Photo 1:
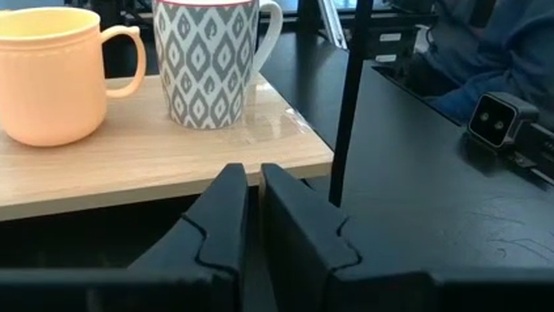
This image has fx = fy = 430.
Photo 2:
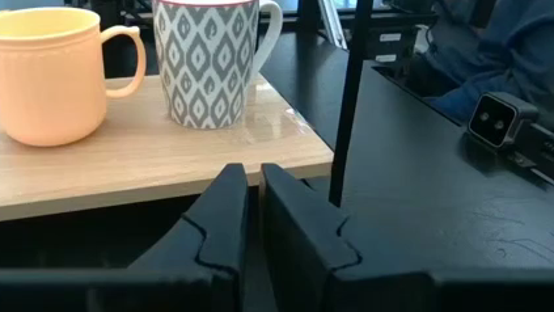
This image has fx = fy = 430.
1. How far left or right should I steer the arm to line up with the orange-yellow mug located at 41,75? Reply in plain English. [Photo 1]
5.1 inches left, roughly.
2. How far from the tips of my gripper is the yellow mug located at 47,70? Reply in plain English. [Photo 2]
Roughly 8.8 inches.
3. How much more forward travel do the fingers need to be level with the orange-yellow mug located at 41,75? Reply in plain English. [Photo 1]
7.2 inches from the fingertips.
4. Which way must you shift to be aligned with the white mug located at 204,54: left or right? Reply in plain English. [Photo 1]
Hmm, left.
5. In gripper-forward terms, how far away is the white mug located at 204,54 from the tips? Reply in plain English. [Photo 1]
8.4 inches ahead.
